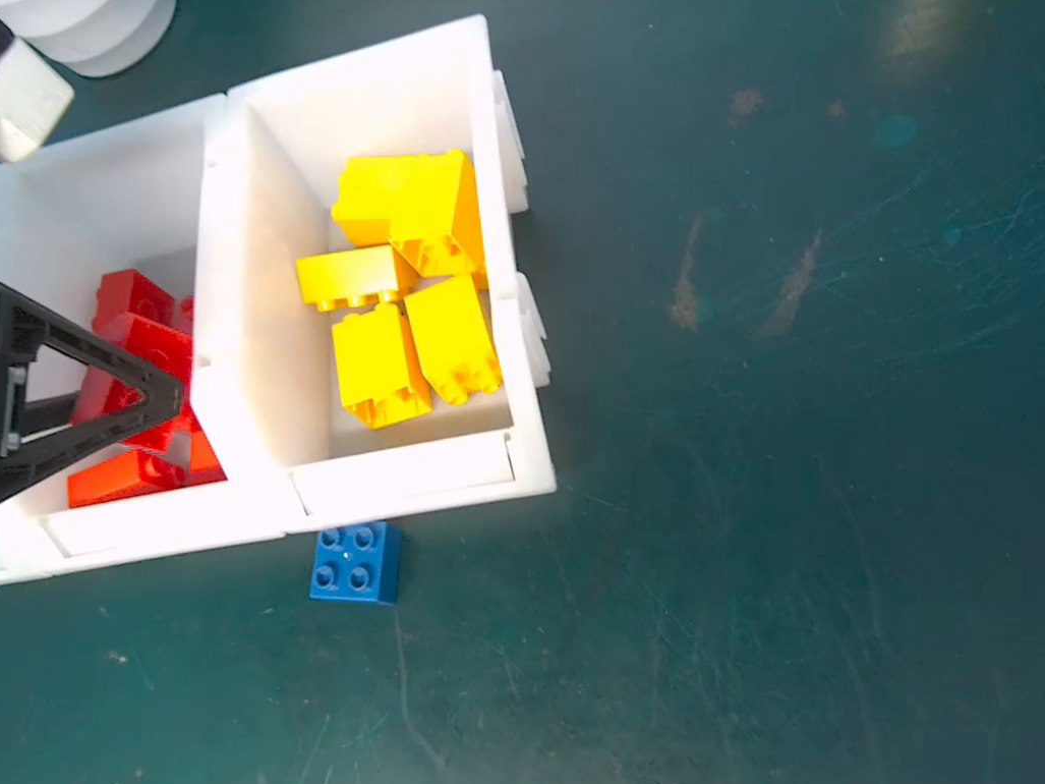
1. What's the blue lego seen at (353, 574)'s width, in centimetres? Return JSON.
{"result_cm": 3.6}
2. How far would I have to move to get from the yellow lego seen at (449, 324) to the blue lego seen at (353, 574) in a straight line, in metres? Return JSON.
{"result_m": 0.109}
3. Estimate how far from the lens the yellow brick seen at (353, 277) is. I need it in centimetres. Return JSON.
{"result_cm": 32.0}
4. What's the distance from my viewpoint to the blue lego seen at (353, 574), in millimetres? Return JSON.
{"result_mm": 290}
